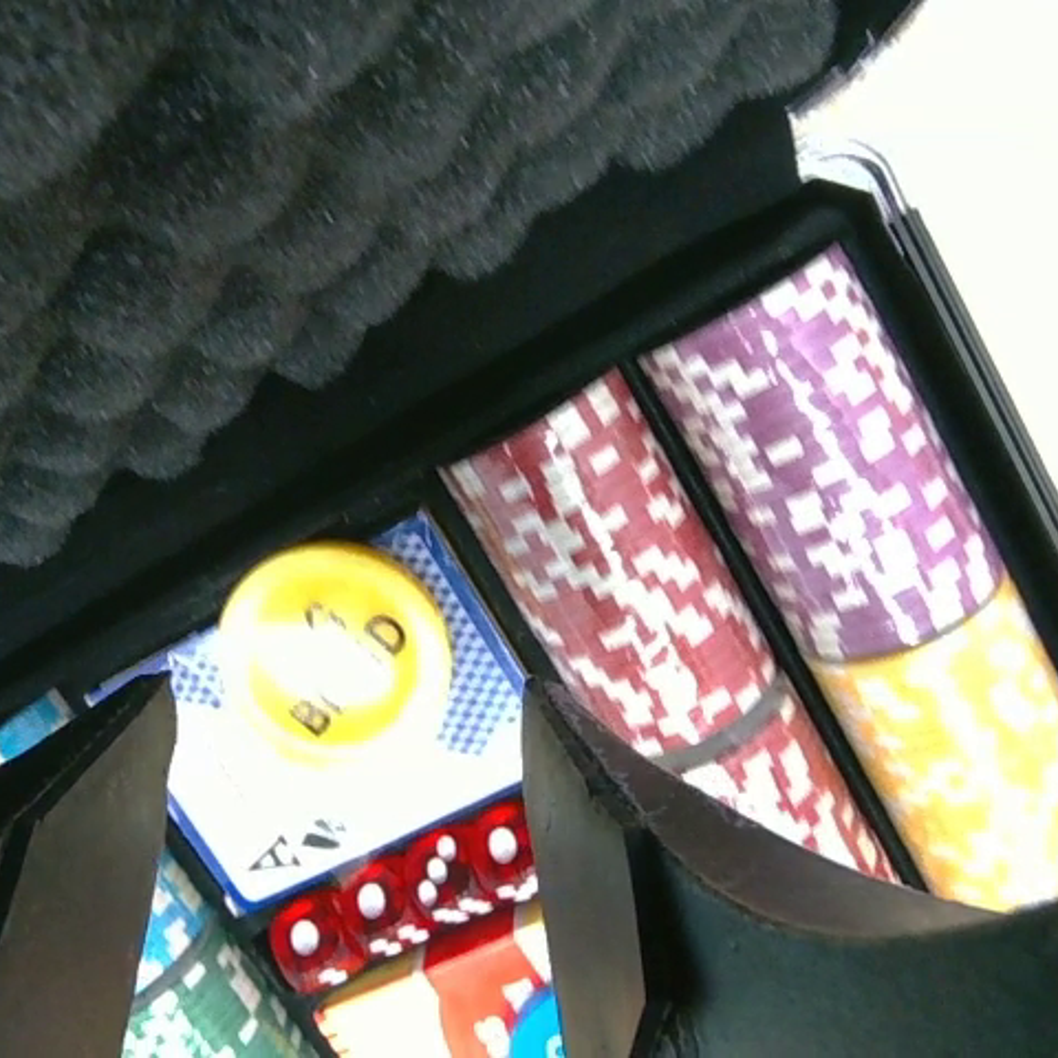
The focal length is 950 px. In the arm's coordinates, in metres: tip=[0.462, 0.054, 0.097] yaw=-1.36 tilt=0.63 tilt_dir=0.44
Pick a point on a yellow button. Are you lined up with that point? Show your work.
Yellow button: pixel (340, 649)
Going straight down, the gripper lands at: (392, 602)
Error right in the image ≈ -0.011 m
Error up in the image ≈ -0.011 m
Image right, in the arm's axes = (cos(yaw), sin(yaw)) = (cos(-1.36), sin(-1.36)) = (0.209, -0.978)
Image up, in the arm's axes = (-sin(yaw), cos(yaw)) = (0.978, 0.209)
Move = error right × image right + error up × image up = -0.011 × (0.209, -0.978) + (-0.011) × (0.978, 0.209) = (-0.013, 0.008) m
Target = tip + move = (0.462, 0.054) + (-0.013, 0.008) = (0.449, 0.062) m
Distance to move = √((-0.013)² + 0.008²) = 0.015 m
Lined up (within 0.02 m)? 0.015 < 0.02, so yes
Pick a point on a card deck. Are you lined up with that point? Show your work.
Card deck: pixel (252, 814)
Going straight down, the gripper lands at: (392, 602)
Error right in the image ≈ -0.033 m
Error up in the image ≈ -0.055 m
Image right, in the arm's axes = (cos(yaw), sin(yaw)) = (cos(-1.36), sin(-1.36)) = (0.209, -0.978)
Image up, in the arm's axes = (-sin(yaw), cos(yaw)) = (0.978, 0.209)
Move = error right × image right + error up × image up = -0.033 × (0.209, -0.978) + (-0.055) × (0.978, 0.209) = (-0.061, 0.021) m
Target = tip + move = (0.462, 0.054) + (-0.061, 0.021) = (0.401, 0.075) m
Distance to move = √((-0.061)² + 0.021²) = 0.065 m
Lined up (within 0.02 m)? 0.065 ≥ 0.02, so no
